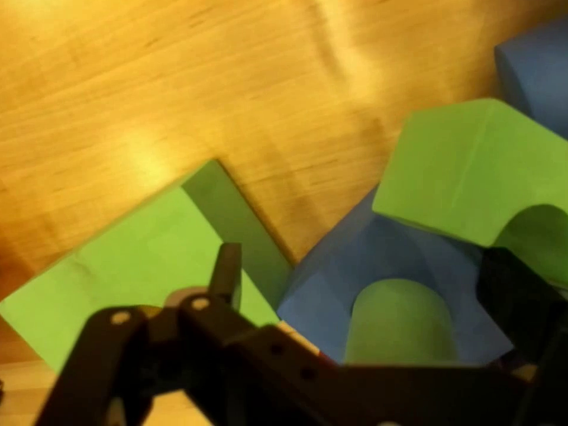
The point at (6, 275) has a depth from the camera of 28.3 centimeters.
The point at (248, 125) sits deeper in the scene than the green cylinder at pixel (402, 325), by 5.6 centimeters.
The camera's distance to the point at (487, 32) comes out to 15.9 centimeters.
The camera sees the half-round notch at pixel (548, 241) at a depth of 14.0 centimeters.
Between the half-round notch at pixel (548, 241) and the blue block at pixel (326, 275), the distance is 7.8 centimeters.
